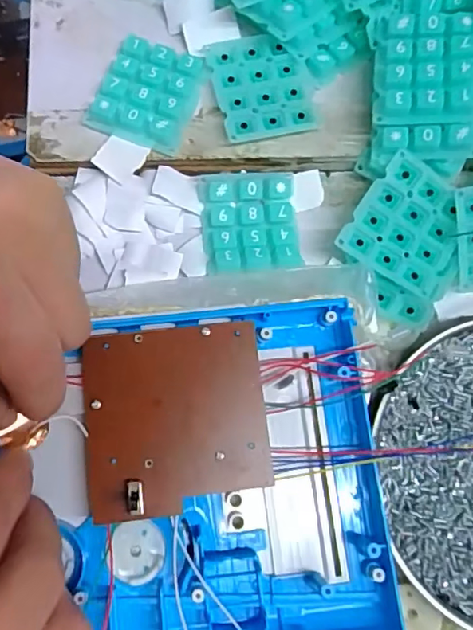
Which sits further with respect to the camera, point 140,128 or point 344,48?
point 344,48

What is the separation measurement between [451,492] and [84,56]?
28.4 centimetres

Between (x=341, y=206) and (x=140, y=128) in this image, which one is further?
(x=341, y=206)

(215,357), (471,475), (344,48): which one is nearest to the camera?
(215,357)

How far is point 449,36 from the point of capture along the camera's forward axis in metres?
0.27

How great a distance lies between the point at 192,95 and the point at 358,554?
0.23m

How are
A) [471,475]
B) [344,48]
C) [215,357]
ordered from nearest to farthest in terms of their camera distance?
[215,357]
[471,475]
[344,48]

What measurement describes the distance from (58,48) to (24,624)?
0.873ft

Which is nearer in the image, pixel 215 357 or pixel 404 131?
pixel 215 357

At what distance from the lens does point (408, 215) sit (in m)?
0.27

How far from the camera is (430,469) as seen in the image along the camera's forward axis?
261 millimetres

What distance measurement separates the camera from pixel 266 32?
283 millimetres

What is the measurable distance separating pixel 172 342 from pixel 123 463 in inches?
2.06

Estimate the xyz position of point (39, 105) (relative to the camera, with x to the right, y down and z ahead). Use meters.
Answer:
(-0.101, -0.108, 0.268)

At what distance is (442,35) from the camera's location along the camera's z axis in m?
0.27

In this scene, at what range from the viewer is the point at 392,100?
262mm

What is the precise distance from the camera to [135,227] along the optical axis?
0.27 metres

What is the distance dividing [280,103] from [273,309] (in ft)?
0.38

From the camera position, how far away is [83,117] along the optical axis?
0.27m

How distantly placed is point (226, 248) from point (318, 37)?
12.2 cm

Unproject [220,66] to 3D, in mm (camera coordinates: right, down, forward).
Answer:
(-9, -130, 277)

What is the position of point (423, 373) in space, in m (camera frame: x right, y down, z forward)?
(0.089, 0.028, 0.267)

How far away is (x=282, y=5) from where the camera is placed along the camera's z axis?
263mm
